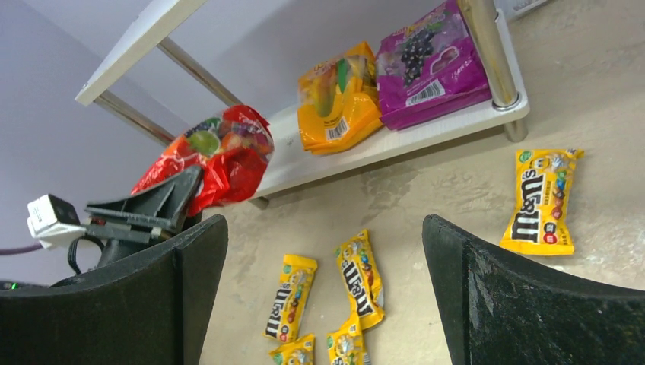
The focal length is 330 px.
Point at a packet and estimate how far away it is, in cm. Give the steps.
Location: (536, 236)
Opposite edges: (536, 254), (546, 150)
Size in the image = sqrt((546 - 536)**2 + (254 - 150)**2) = 104 px
Actual size ~ 11.3 cm
Depth = focal length * actual size / size in the image = 330 * 11.3 / 104 = 35.9 cm
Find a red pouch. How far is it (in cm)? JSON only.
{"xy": [227, 144], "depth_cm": 40.4}
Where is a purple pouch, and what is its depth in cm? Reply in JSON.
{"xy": [433, 81], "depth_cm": 39.2}
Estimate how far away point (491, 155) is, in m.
0.42
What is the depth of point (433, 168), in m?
0.47
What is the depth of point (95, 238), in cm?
35.0
